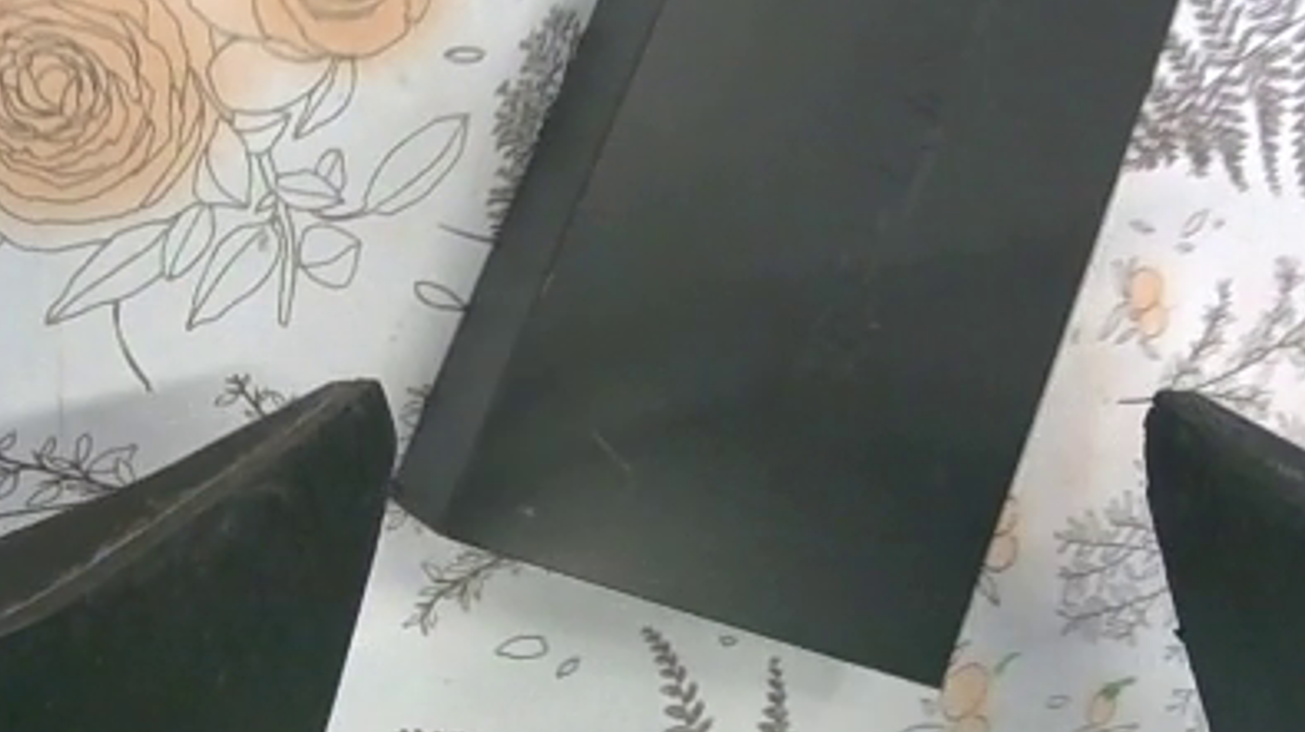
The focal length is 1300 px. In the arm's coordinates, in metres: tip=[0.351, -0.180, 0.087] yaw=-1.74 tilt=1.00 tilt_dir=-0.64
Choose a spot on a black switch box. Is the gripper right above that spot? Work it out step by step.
Black switch box: at (746, 369)
Going straight down, the gripper lands at: (582, 380)
Error right in the image ~ 0.028 m
Error up in the image ~ 0.001 m
Image right, in the arm's axes = (cos(yaw), sin(yaw)) = (cos(-1.74), sin(-1.74)) = (-0.168, -0.986)
Image up, in the arm's axes = (-sin(yaw), cos(yaw)) = (0.986, -0.168)
Move = error right * image right + error up * image up = 0.028 * (-0.168, -0.986) + 0.001 * (0.986, -0.168) = (-0.004, -0.028) m
Goal = tip + move = (0.351, -0.180) + (-0.004, -0.028) = (0.347, -0.208) m
Length of the move = sqrt((-0.004)**2 + (-0.028)**2) = 0.028 m
Lined up (within 0.02 m)? 0.028 >= 0.02, so no
